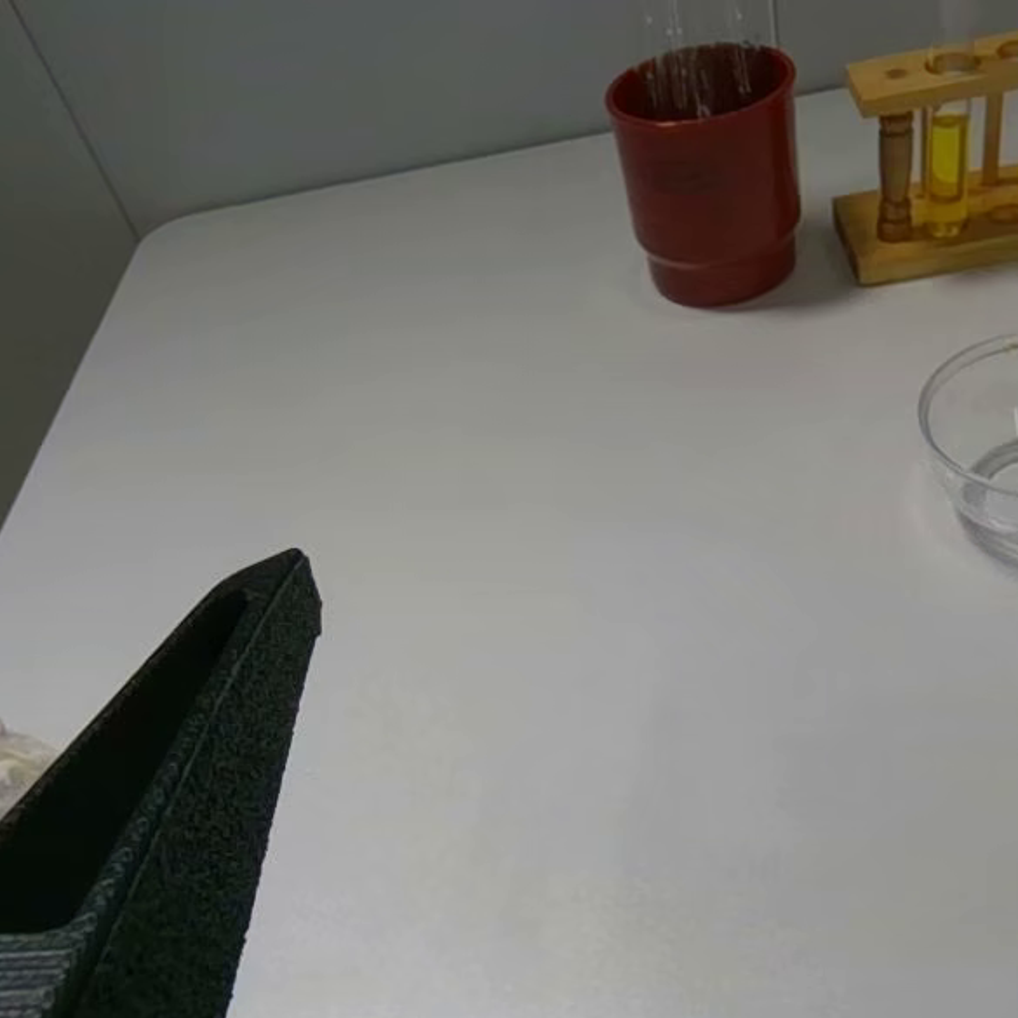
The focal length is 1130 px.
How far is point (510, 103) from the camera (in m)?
0.654
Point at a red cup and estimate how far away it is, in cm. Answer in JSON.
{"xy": [709, 167], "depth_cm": 46.5}
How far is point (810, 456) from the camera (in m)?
0.427
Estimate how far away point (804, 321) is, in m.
0.485
